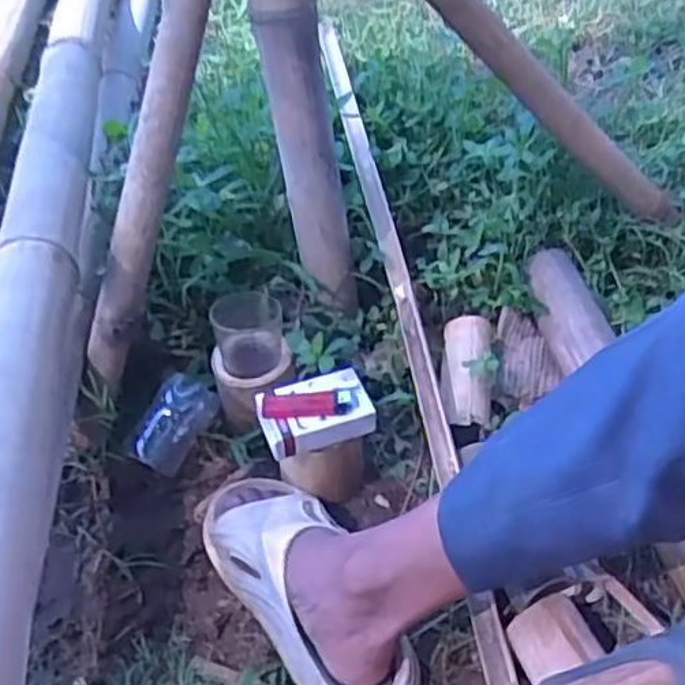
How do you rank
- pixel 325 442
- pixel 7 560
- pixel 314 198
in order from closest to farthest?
pixel 7 560
pixel 325 442
pixel 314 198

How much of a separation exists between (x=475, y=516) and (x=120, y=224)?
0.42 metres

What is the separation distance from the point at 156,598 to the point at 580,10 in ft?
3.75

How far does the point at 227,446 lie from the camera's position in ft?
2.85

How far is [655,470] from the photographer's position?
48.4cm

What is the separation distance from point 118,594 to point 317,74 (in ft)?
1.69

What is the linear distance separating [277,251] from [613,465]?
0.51 meters

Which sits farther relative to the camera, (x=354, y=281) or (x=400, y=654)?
(x=354, y=281)

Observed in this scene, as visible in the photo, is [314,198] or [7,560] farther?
[314,198]

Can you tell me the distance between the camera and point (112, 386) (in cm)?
82.2

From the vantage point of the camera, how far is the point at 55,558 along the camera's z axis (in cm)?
79.3

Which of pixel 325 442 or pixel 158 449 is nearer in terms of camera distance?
pixel 325 442

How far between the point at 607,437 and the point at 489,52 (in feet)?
1.38

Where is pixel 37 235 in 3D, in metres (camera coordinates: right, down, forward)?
(-0.244, -0.086, 0.708)

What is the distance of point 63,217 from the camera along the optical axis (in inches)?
28.75

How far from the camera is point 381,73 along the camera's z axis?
107.2 centimetres

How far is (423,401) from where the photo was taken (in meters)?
0.81

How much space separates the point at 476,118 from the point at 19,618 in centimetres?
84.4

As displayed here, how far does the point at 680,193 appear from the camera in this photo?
0.90 metres

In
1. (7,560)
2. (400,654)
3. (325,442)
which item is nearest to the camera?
(7,560)

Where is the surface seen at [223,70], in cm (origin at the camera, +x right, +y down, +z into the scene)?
(-16.2, -38.8, 120.0)

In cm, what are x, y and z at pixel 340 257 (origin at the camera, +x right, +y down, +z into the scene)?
(0.2, -9.2, 88.2)

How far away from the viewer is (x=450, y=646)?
0.68 metres
